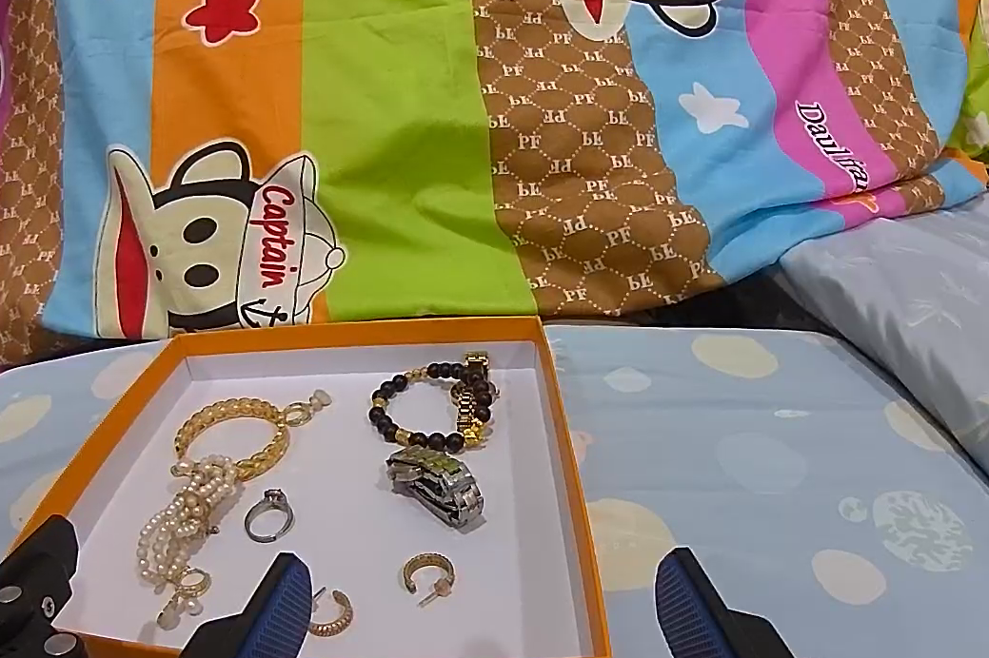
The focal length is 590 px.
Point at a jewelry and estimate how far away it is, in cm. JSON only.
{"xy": [471, 395], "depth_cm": 28.3}
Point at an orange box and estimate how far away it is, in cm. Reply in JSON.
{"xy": [519, 644], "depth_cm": 17.8}
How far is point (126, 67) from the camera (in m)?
0.368
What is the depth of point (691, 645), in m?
0.092
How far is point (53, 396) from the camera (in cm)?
32.1
